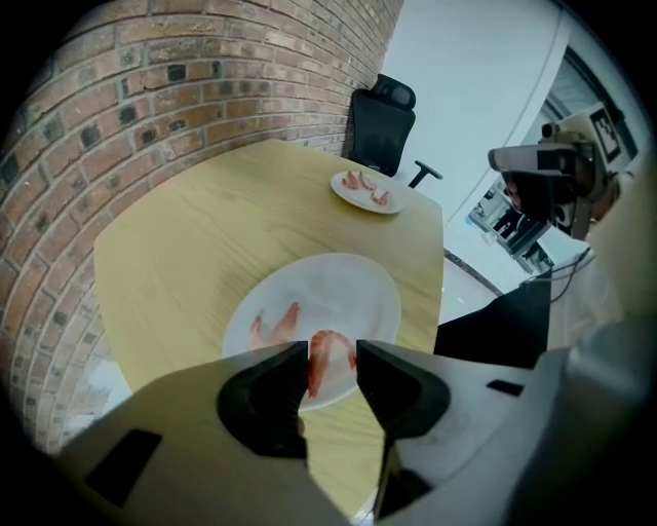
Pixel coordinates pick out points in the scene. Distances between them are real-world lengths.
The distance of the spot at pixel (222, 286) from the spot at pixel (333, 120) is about 1.01 m.
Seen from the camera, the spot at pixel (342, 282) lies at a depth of 0.17 m.
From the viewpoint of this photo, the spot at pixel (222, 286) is 0.15 m away.
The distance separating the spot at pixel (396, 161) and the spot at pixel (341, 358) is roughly 1.41 m.
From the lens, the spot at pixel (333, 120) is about 0.69 m away.
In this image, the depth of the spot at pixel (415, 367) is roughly 0.05 m.
